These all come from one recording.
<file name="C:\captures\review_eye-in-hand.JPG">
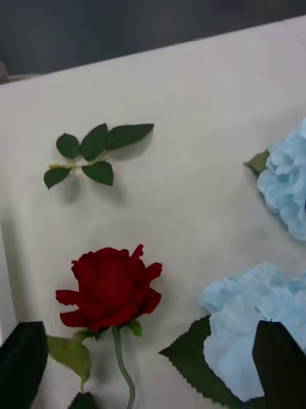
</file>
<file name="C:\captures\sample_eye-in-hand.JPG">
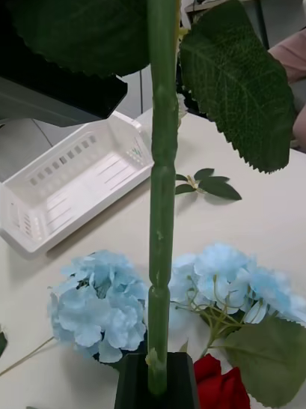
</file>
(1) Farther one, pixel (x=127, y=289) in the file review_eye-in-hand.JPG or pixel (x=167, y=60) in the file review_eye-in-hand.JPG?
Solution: pixel (x=167, y=60) in the file review_eye-in-hand.JPG
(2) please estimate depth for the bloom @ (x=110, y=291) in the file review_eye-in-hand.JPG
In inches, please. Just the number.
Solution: 7
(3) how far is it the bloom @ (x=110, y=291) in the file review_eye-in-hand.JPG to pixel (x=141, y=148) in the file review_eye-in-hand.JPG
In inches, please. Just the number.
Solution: 8
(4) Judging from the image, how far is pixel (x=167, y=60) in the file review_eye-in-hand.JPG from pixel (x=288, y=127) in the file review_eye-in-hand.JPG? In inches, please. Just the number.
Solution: 8
